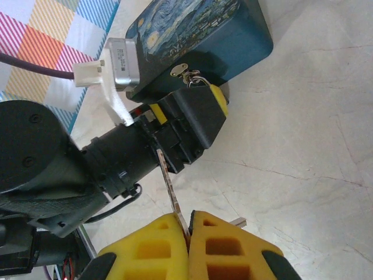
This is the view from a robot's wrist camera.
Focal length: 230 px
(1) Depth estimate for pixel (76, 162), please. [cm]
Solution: 14.8 cm.
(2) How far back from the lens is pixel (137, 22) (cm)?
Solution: 31.7 cm.
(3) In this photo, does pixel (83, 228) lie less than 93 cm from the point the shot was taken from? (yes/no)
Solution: Yes.
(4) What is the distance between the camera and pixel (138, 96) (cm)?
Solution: 28.0 cm.
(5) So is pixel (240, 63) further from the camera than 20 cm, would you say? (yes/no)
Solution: Yes.
